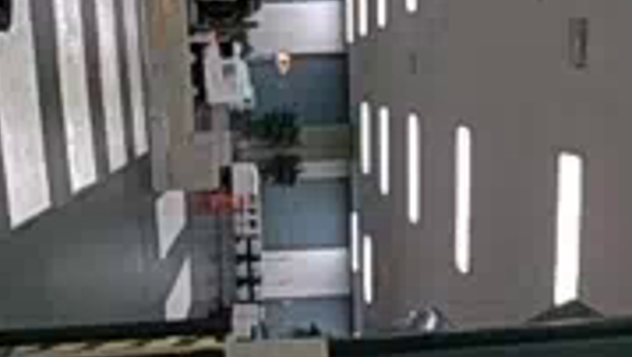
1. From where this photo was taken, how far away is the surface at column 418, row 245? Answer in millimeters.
8575 mm
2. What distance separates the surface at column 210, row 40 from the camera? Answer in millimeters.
9003 mm
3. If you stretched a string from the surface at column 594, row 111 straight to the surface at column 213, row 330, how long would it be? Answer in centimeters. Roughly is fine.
234 cm
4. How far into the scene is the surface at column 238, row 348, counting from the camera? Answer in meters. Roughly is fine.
2.84 m
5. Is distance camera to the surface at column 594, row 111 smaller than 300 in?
yes
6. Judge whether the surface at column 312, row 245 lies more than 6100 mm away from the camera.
yes
